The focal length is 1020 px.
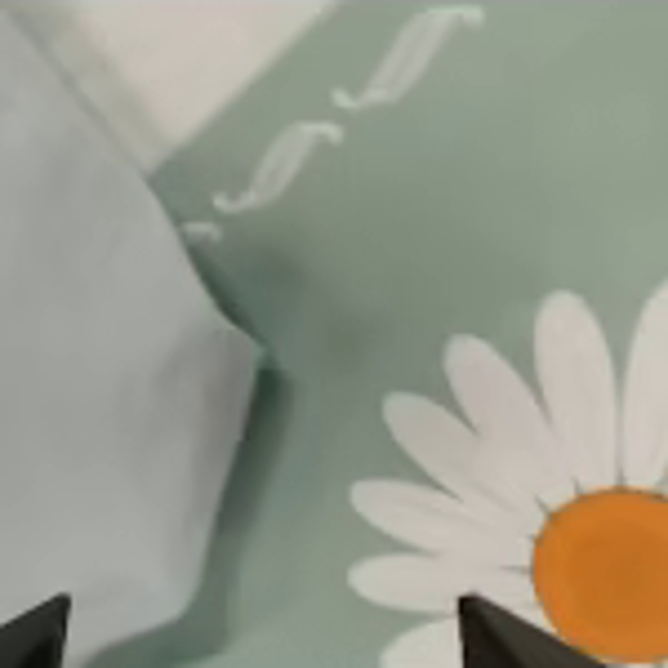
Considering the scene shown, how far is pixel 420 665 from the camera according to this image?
23.3 centimetres

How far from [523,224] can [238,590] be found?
0.116 metres

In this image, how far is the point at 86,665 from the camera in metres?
0.274

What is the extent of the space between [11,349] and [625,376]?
0.162 m

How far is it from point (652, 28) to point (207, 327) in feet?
0.377

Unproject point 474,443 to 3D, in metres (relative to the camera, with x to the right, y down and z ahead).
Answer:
(0.030, 0.023, 0.218)

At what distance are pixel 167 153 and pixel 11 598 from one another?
13.9 centimetres

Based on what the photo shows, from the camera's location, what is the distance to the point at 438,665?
231 mm

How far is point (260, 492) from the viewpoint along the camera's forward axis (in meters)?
0.247

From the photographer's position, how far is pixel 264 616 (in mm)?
250

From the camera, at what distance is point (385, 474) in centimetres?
23.0

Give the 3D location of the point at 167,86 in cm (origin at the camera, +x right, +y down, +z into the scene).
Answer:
(-4.0, -5.8, 24.4)

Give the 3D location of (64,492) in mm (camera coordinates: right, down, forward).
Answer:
(-74, 44, 275)

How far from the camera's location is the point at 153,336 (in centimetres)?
25.5

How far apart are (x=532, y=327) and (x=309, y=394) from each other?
0.055 meters

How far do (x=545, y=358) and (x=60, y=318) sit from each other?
0.129 metres

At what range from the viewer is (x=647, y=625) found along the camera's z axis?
20.8cm

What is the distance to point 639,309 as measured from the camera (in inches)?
7.89
